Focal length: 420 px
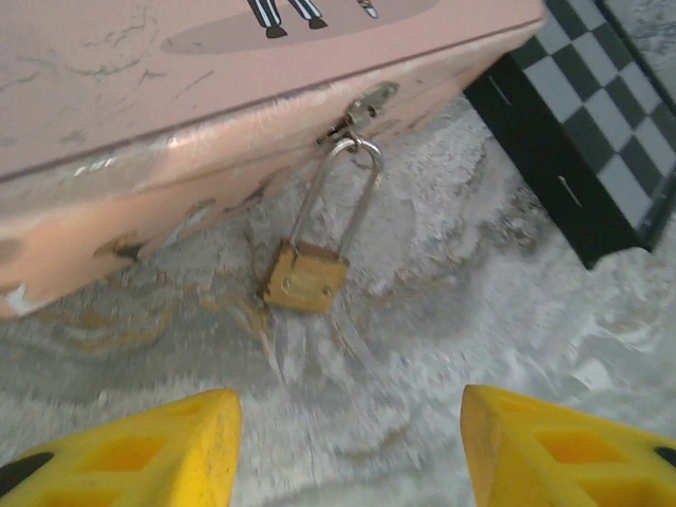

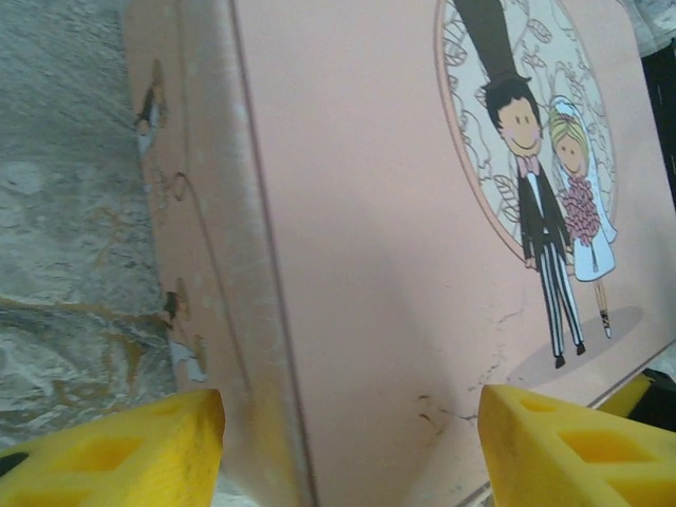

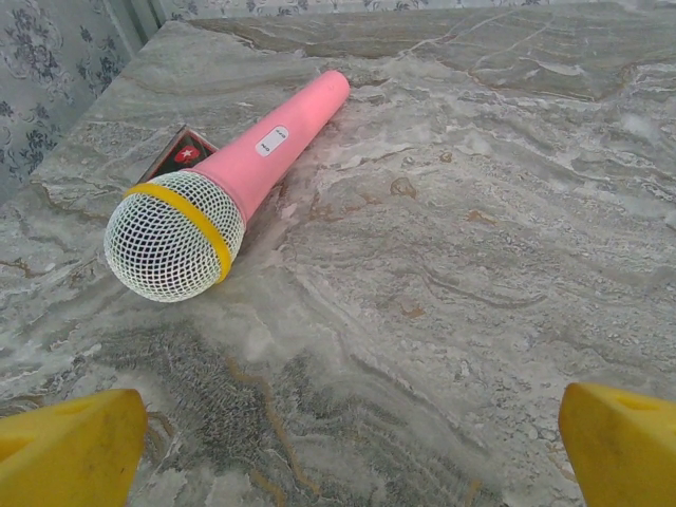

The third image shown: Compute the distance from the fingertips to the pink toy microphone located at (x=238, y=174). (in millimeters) 128
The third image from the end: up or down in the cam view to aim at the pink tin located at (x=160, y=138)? up
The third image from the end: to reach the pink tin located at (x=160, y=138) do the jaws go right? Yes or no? no
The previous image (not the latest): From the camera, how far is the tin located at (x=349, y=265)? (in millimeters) 85
